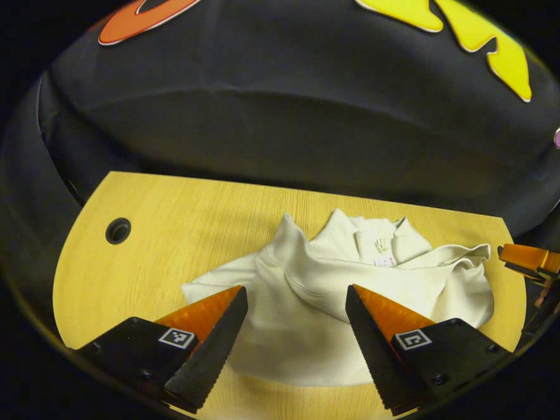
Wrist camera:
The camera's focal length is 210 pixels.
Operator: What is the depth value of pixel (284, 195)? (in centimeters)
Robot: 33.6
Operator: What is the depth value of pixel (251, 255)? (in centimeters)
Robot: 23.3
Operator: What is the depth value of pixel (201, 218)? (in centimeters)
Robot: 29.7
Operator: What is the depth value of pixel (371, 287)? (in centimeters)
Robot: 21.4
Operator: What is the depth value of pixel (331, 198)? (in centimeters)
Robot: 34.0
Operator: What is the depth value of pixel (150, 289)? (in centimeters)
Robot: 21.3
